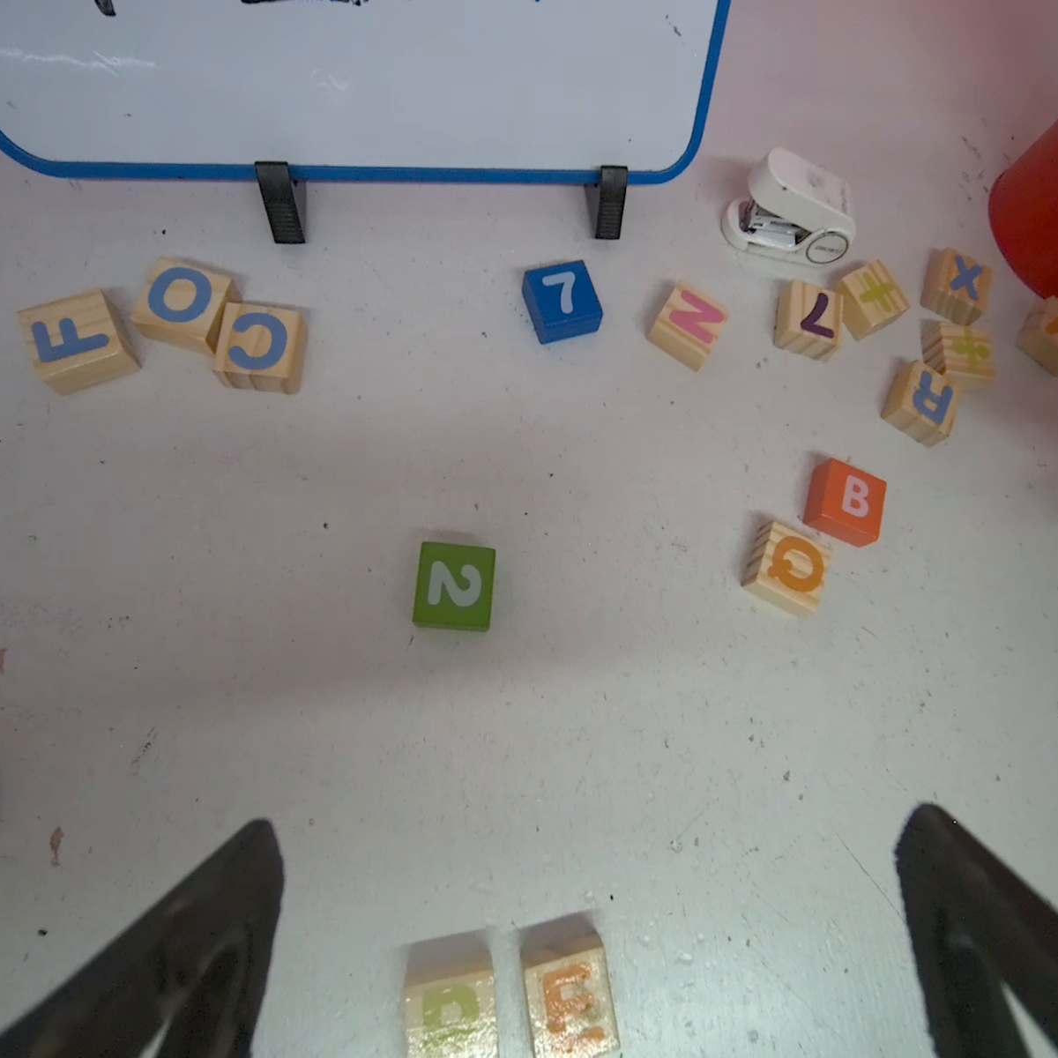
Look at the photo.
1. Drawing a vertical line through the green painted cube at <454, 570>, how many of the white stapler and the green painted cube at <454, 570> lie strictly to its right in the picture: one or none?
One
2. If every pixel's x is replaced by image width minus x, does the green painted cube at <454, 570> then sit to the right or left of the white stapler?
Right
